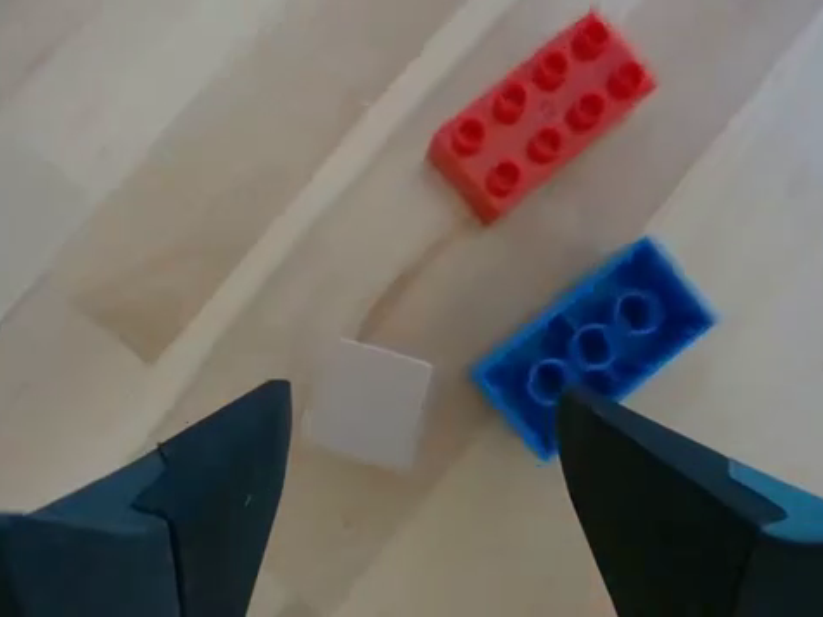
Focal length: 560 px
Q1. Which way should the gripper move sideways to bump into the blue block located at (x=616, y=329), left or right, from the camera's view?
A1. right

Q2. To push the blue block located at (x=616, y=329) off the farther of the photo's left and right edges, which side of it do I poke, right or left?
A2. right

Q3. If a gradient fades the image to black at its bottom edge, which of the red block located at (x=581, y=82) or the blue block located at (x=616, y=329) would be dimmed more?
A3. the blue block

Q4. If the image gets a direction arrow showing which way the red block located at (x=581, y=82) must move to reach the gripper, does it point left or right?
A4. left

